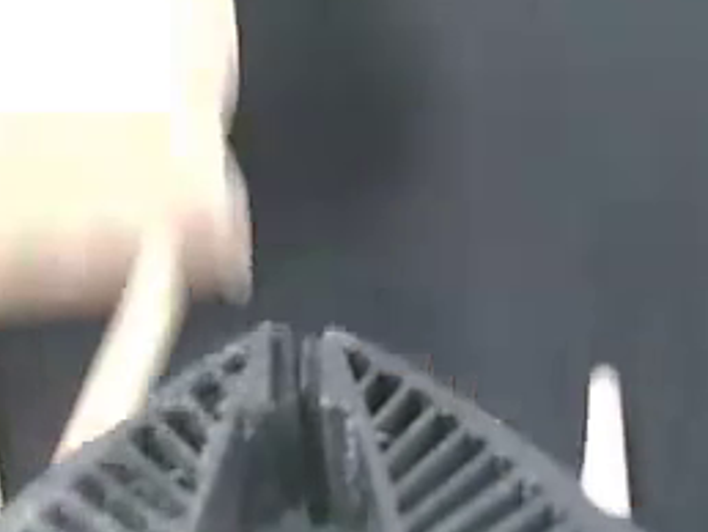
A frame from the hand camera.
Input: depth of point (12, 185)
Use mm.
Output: 239 millimeters
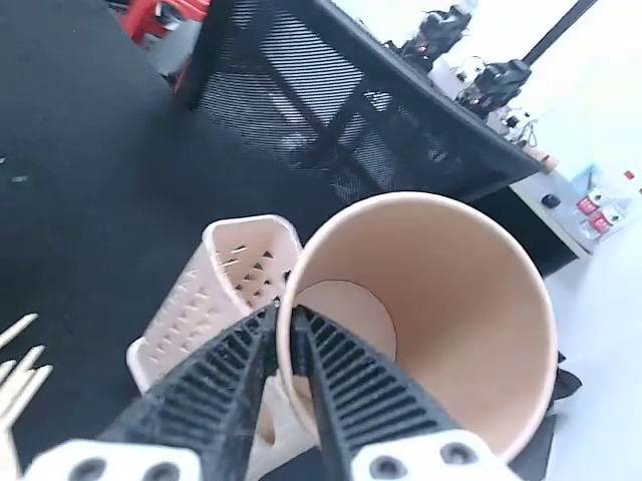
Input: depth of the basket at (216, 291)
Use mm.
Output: 274 millimeters
